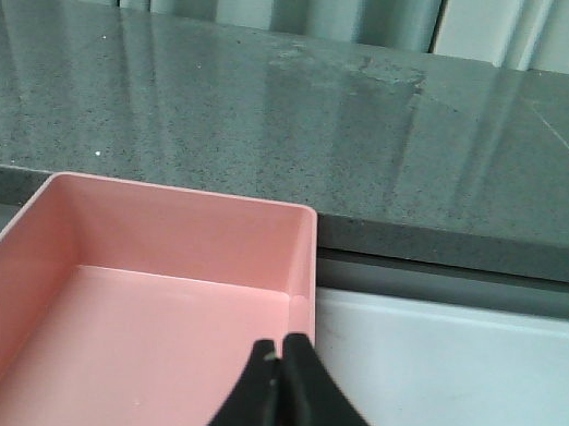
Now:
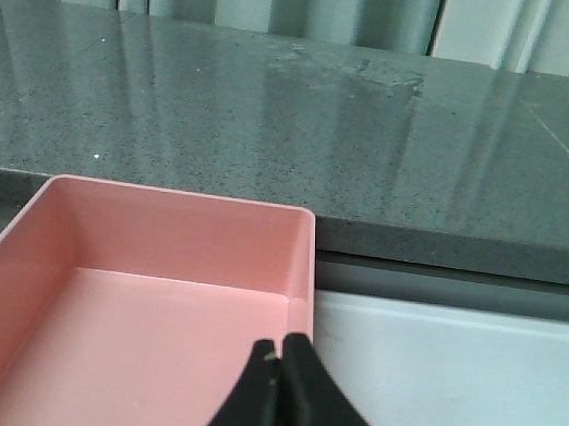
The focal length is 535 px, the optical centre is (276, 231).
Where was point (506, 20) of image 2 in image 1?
[508, 17]
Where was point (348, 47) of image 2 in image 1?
[349, 44]
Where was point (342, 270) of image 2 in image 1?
[344, 268]
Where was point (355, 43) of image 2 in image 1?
[357, 40]
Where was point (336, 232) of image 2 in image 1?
[338, 230]
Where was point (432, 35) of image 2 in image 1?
[433, 33]
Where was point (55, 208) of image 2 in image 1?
[56, 205]
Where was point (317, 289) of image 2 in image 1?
[319, 287]
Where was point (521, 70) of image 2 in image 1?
[523, 68]
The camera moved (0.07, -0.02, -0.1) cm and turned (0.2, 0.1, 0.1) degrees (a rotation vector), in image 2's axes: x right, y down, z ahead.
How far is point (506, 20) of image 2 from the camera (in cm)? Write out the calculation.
Match in image 1: (508, 17)
Lens distortion: small
Corrected for the turn = (508, 17) rotated by (-0.2, -0.1, -0.1) degrees = (506, 19)
Shift in y = 19 - 20 = -1 px, too small to triangulate
Depth by eye ~ 98.5 cm
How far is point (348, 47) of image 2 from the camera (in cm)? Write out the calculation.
Match in image 1: (349, 44)
Lens distortion: small
Corrected for the turn = (349, 44) rotated by (-0.2, -0.1, -0.1) degrees = (348, 46)
Shift in y = 46 - 47 = -1 px, too small to triangulate
Depth by eye ~ 101.4 cm
